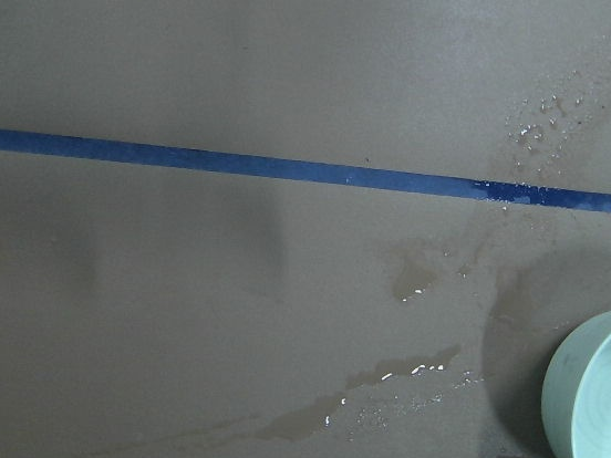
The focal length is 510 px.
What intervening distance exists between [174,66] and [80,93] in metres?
0.046

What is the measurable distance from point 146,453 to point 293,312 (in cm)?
9.6

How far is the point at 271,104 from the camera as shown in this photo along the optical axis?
25.7 centimetres

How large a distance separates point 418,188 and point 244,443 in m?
0.154

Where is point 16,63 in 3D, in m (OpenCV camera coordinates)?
(-0.135, -0.078, 0.243)

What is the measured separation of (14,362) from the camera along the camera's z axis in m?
0.241

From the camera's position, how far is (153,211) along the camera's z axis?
25.0cm

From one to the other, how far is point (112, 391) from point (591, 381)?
0.795 feet

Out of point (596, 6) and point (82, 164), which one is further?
point (596, 6)

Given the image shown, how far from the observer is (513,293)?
27.0 cm

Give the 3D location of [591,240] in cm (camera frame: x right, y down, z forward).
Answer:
(15.6, 0.6, 27.6)

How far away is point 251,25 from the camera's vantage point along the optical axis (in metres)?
0.257

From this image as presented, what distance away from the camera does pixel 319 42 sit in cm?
26.1

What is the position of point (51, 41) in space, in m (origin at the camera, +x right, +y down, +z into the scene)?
(-0.120, -0.089, 0.245)

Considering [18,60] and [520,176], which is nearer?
[18,60]

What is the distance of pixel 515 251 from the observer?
27.1cm

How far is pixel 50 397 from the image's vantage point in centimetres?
24.3

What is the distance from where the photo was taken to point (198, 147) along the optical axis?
25.3cm

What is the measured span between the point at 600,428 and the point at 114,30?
12.55 inches

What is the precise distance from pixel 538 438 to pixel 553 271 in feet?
0.292
